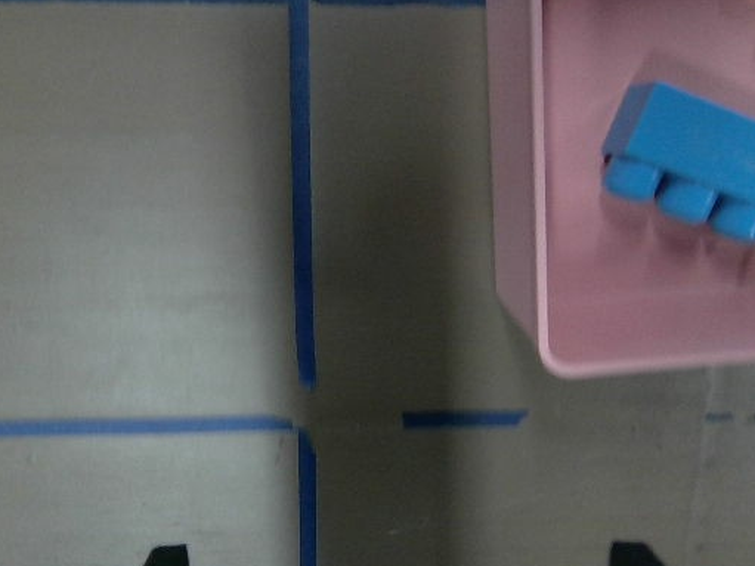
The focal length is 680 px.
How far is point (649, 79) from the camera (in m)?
0.370
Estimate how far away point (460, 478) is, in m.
0.419
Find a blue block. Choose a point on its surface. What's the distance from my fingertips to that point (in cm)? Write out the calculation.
Where the fingertips would meet: at (402, 552), depth ≈ 16.0 cm
Blue block: at (718, 167), depth ≈ 32.6 cm
Ahead = object depth - fingertip depth = 32.6 - 16.0 = 16.6 cm
Right of the fingertips ≈ 16.3 cm
Down from the fingertips ≈ -12.3 cm
Total distance = √(ahead² + right² + down²) = √(16.6² + 16.3² + (-12.3)²) = 26.3 cm
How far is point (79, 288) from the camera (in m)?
0.381
